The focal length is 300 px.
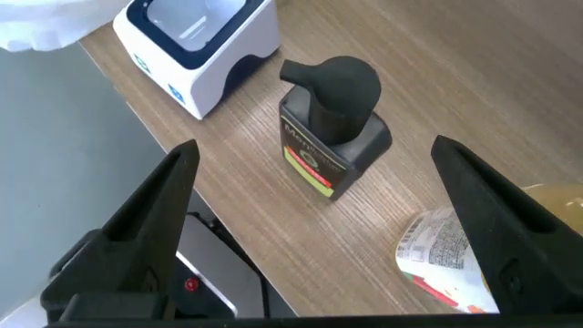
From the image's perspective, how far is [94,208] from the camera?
96.3 centimetres

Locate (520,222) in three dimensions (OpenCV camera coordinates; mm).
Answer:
(60, 15, 76)

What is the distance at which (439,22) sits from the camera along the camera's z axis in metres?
0.315

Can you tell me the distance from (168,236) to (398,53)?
29.0 cm

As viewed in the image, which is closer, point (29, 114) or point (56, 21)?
point (56, 21)

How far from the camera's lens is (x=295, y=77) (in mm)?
135

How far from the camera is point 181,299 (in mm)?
720

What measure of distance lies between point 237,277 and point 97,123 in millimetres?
779

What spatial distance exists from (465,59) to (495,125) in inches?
2.94

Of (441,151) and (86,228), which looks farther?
(86,228)

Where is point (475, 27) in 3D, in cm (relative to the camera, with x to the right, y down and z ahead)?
(20.0, -14.5, 31.5)

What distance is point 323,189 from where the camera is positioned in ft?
0.773

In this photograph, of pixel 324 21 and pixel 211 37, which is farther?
pixel 324 21

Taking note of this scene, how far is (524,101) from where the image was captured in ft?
0.946

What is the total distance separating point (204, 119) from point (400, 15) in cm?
23.3

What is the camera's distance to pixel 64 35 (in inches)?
11.42

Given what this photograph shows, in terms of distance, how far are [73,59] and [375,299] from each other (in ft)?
4.519

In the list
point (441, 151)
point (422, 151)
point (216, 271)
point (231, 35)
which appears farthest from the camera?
point (216, 271)

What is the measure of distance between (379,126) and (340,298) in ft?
0.481

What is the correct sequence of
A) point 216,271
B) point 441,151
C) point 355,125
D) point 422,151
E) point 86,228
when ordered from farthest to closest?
point 86,228 > point 216,271 > point 422,151 > point 355,125 > point 441,151

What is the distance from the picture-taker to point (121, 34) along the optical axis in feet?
0.799

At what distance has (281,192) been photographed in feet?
0.840

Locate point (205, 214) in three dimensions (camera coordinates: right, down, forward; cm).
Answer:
(-26.6, 16.2, 94.3)
